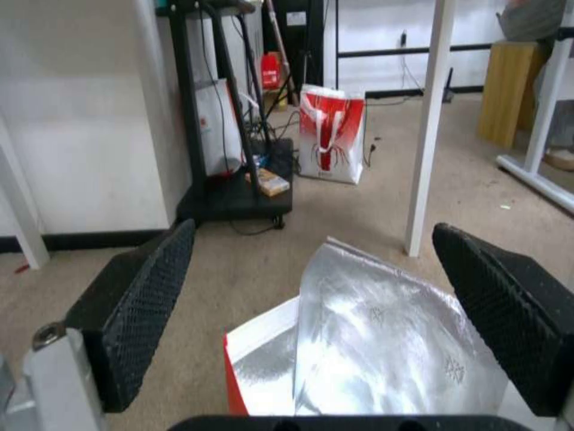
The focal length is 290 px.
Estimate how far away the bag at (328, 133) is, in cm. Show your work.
Actual size ≈ 28.0 cm
Edge pixels: (299, 133), (362, 135)
Size in the image = √((362 - 299)² + (135 - 133)²) = 63 px
Depth = focal length × actual size / size in the image = 290 × 28.0 / 63 = 128.9 cm
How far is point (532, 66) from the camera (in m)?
1.445
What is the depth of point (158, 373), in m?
0.623
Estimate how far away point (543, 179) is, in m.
1.130
